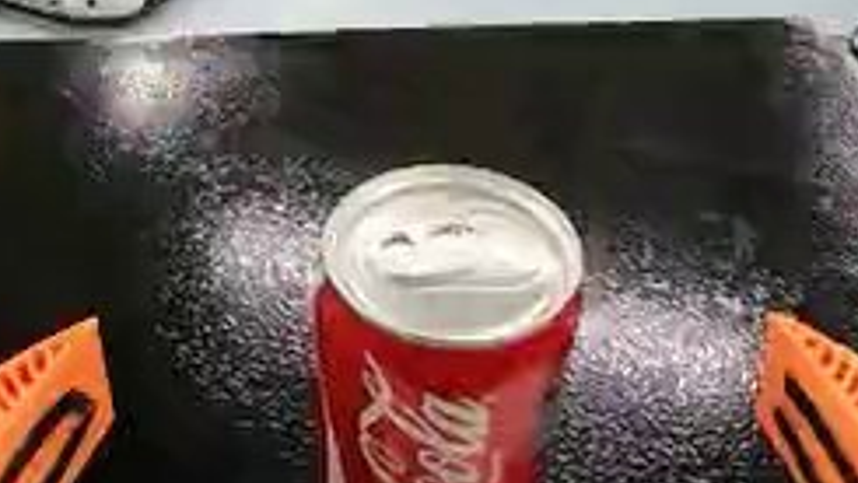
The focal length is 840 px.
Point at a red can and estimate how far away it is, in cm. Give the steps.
Pixel: (450, 264)
Endpoints: (321, 373), (543, 401)
Span in pixels = sqrt((543 - 321)^2 + (401 - 373)^2) = 224 px
Actual span ≈ 4.7 cm
Distance = focal length * actual span / span in pixels = 840 * 4.7 / 224 = 17.6 cm
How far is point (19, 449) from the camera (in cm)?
14.6
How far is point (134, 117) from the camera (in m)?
0.386
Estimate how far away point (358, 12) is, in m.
2.223
